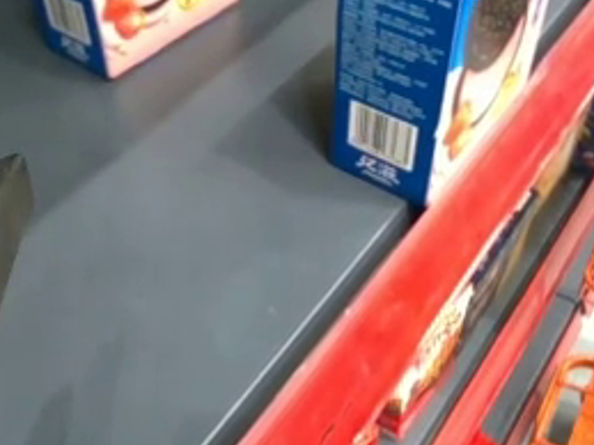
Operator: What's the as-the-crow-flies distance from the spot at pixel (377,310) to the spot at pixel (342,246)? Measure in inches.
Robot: around 1.1 in
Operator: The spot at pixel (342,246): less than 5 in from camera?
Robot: no
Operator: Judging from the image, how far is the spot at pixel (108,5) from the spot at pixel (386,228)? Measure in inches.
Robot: around 6.2 in
